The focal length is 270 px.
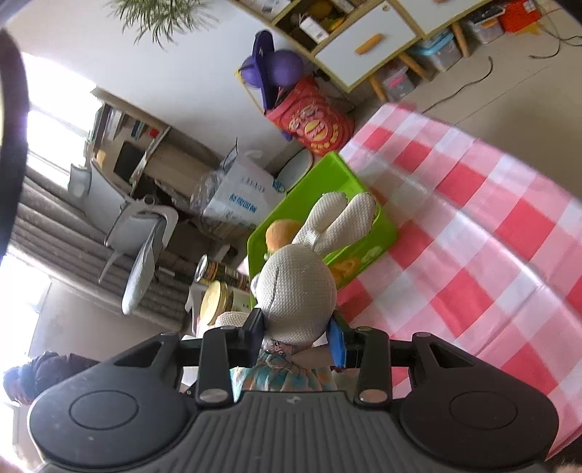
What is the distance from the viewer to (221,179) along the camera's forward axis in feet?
4.11

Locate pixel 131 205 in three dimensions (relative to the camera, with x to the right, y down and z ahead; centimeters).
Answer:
(-76.7, -22.2, 111.2)

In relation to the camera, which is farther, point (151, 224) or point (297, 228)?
point (151, 224)

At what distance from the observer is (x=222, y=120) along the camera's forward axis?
128.5cm

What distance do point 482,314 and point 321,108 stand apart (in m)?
1.06

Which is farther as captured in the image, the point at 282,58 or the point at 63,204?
the point at 63,204

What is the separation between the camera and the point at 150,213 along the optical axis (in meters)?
1.22

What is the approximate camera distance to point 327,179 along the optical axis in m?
0.48

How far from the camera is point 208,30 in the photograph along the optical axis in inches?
33.54

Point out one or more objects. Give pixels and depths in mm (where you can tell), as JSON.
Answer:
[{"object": "plush rabbit", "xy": [298, 291], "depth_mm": 123}, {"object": "window", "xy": [40, 120]}, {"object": "green bin", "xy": [327, 182], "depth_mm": 485}]

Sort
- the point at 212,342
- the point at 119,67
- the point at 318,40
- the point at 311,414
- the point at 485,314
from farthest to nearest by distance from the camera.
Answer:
1. the point at 119,67
2. the point at 318,40
3. the point at 485,314
4. the point at 212,342
5. the point at 311,414

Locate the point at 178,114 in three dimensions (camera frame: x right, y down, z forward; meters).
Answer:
(-0.618, -0.745, 1.239)

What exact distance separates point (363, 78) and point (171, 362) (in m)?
1.09

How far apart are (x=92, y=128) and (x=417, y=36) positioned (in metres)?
1.78

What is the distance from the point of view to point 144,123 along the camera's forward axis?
125.3 centimetres

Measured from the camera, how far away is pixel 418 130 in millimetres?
392

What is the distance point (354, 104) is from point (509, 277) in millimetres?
1193

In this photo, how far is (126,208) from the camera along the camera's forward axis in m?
1.08
